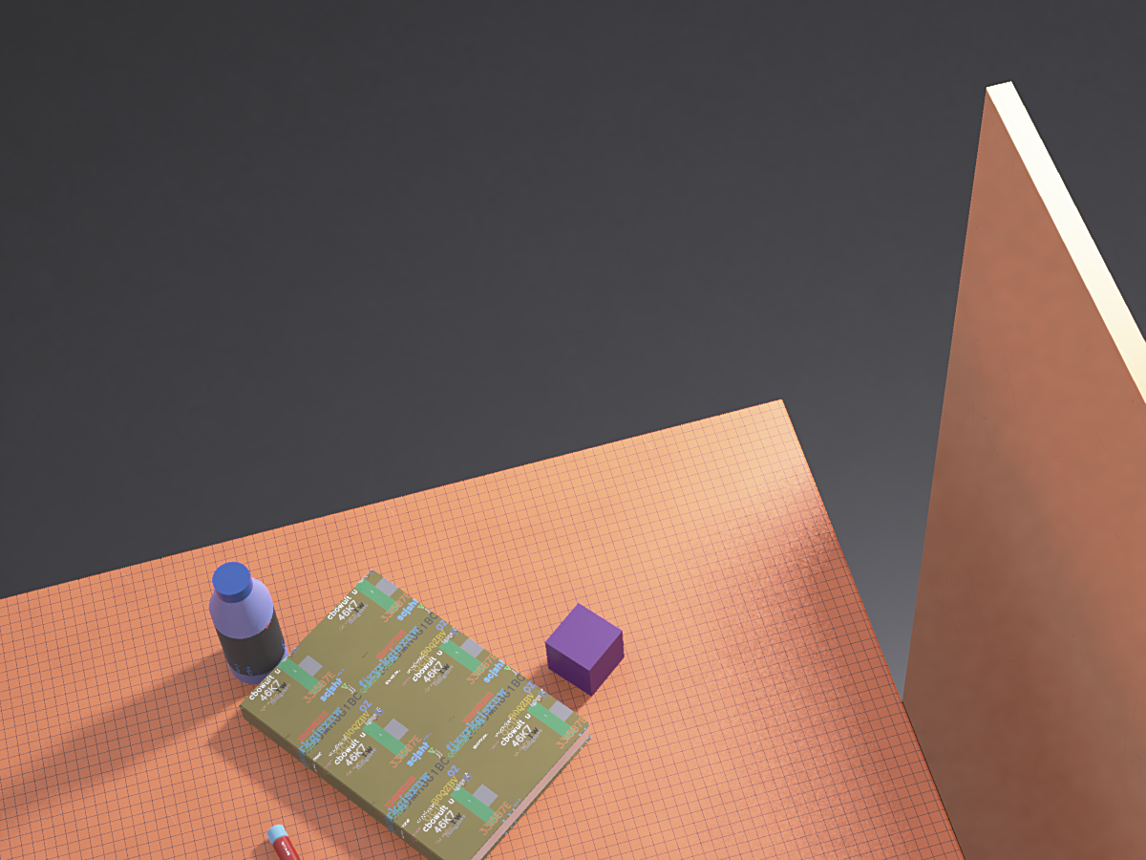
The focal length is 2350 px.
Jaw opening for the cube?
Just about 0.06 m.
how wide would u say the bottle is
About 0.05 m.
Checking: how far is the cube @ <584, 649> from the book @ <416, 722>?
Looks like 0.15 m.
